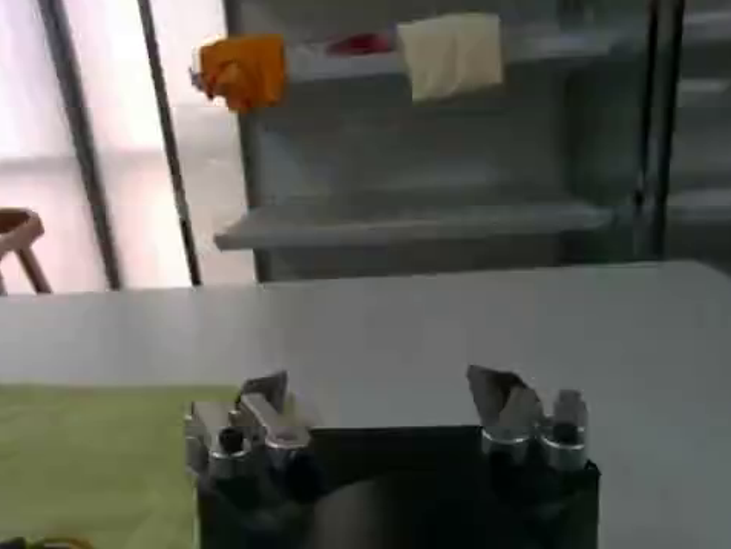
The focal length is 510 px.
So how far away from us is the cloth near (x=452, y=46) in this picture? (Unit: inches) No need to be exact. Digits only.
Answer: 41
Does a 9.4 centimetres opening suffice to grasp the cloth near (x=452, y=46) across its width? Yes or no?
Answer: no
